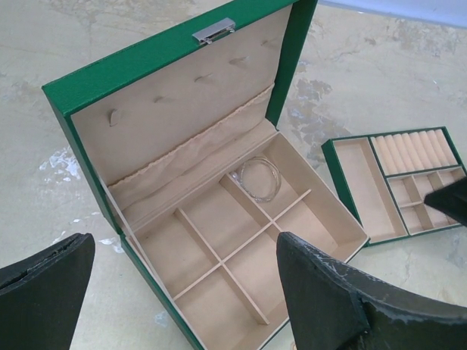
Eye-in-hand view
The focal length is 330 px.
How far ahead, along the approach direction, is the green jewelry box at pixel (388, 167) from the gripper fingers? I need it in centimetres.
25.1 cm
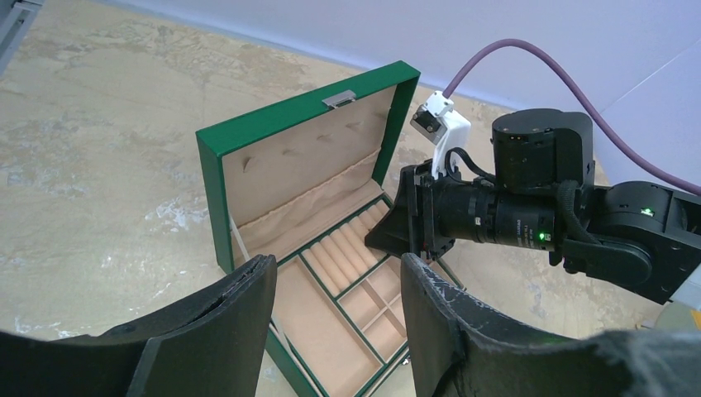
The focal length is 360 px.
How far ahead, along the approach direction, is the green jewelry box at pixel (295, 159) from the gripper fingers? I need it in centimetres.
16.8 cm
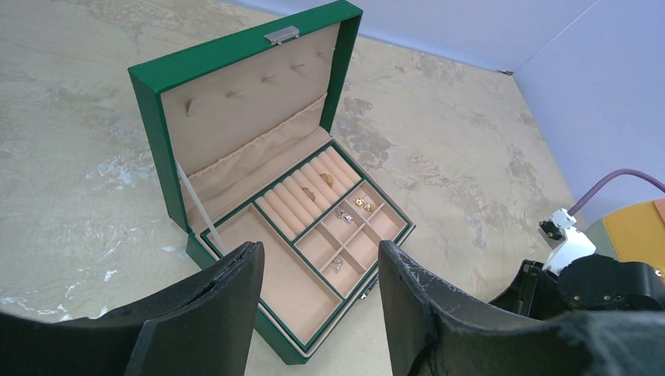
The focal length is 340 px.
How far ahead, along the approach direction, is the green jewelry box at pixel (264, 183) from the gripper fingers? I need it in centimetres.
18.8 cm
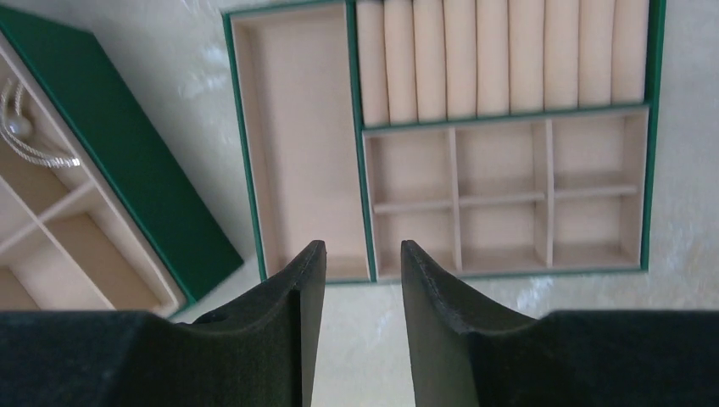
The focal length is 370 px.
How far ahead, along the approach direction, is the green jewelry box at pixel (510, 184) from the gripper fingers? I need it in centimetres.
6.5 cm
